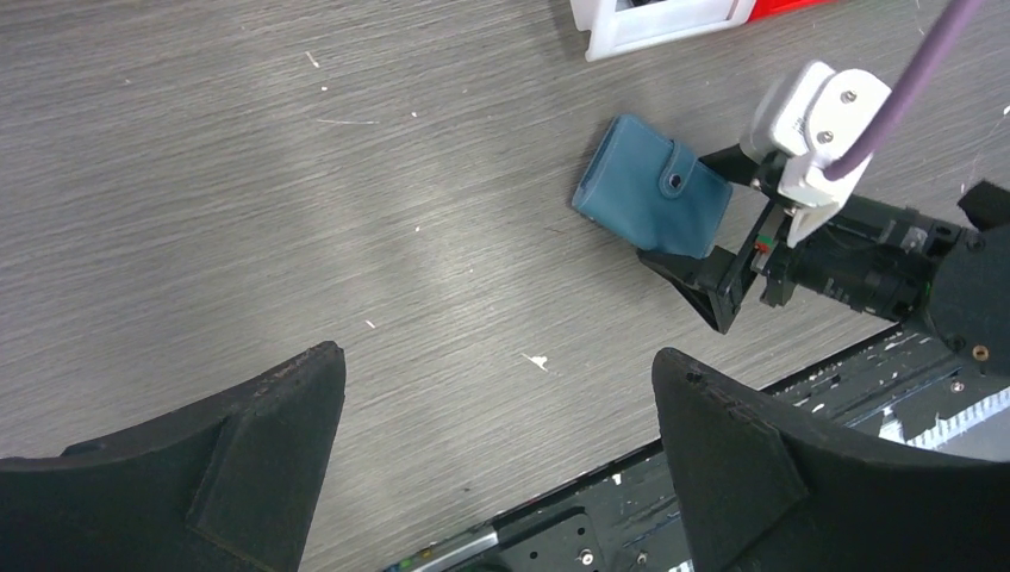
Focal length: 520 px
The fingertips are 20.2 cm off the tabletop.
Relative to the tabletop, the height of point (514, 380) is 0.0 cm.
